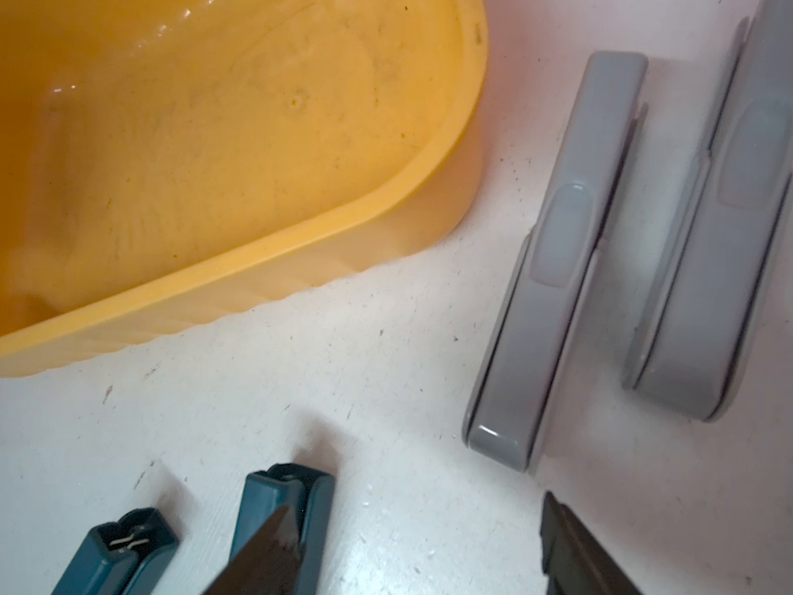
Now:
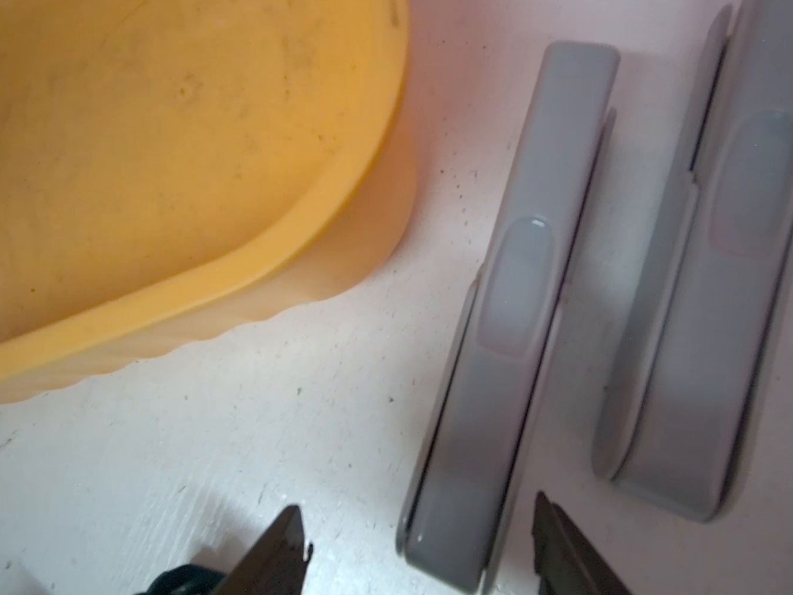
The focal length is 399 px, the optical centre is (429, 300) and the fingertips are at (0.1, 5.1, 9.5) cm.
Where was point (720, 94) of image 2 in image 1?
[734, 88]
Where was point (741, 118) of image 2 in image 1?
[745, 103]
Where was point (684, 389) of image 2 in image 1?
[693, 314]
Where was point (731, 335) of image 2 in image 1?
[732, 271]
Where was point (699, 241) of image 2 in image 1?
[708, 199]
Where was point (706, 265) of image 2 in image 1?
[714, 217]
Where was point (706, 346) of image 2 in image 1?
[711, 280]
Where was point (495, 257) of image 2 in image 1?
[544, 215]
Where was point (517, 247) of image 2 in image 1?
[562, 204]
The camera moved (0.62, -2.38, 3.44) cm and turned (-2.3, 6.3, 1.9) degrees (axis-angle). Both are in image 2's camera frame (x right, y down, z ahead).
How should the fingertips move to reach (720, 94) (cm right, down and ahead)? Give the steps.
Same point in image 1: (734, 88)
Lens distortion: small
Without the rotation = (734, 88) rotated by (2.3, -6.3, -1.9) degrees = (668, 75)
Parallax in x = 668 − 720 = -52 px
Pixels from centre = 668 − 429 = 239 px
Depth = (focal length × move right − pixels from centre × move ahead) ÷ parallax = (399 × 0.62 − 239 × 3.44) ÷ (-52) = (247.38 − 822.16) ÷ (-52) = -574.78 ÷ (-52) = 11.1 cm
Right of the camera ≈ 8.1 cm
Down from the camera ≈ -5.4 cm
From the fingertips = (right, down, depth) − fingertips = (8.1, -5.4, 11.1) − (0.1, 5.1, 9.5) = (8.0, -10.5, 1.6) cm
Is that point where the fingertips would close? no
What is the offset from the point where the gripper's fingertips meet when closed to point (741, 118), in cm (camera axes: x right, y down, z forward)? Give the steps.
Same point in image 1: (745, 103)
Lens distortion: small
Without the rotation = (745, 103) rotated by (2.3, -6.3, -1.9) degrees = (678, 89)
Parallax in x = 678 − 741 = -63 px
Pixels from centre = 678 − 429 = 249 px
Depth = (focal length × move right − pixels from centre × move ahead) ÷ parallax = (399 × 0.62 − 249 × 3.44) ÷ (-63) = (247.38 − 856.56) ÷ (-63) = -609.18 ÷ (-63) = 9.7 cm
Right of the camera ≈ 7.6 cm
Down from the camera ≈ -4.1 cm
From the fingertips = (right, down, depth) − fingertips = (7.6, -4.1, 9.7) − (0.1, 5.1, 9.5) = (7.5, -9.2, 0.2) cm
Is that point where the fingertips would close? no
